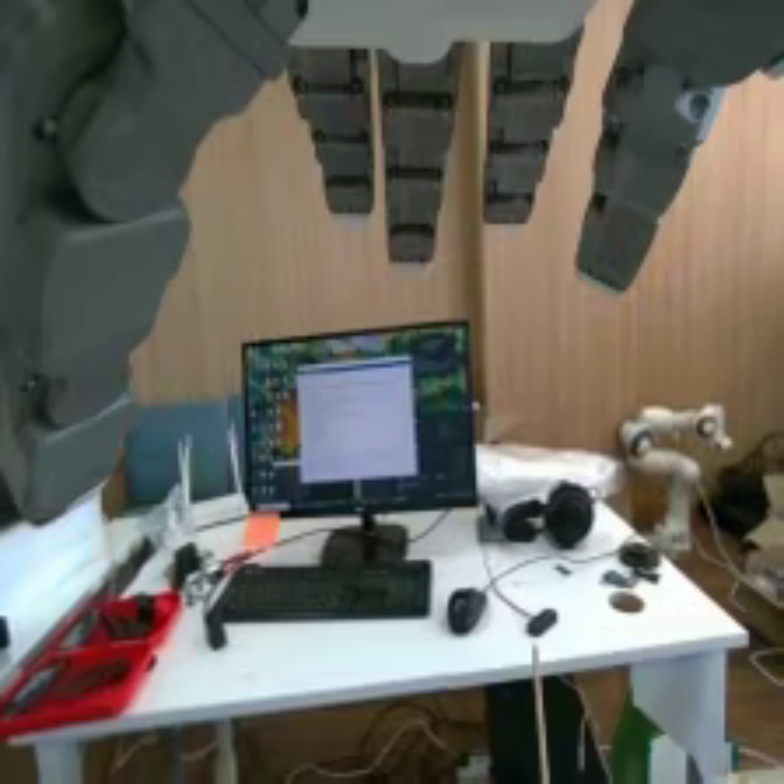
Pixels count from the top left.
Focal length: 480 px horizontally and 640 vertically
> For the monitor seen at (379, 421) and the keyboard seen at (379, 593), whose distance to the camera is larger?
monitor
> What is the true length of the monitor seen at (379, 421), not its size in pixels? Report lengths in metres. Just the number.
0.532
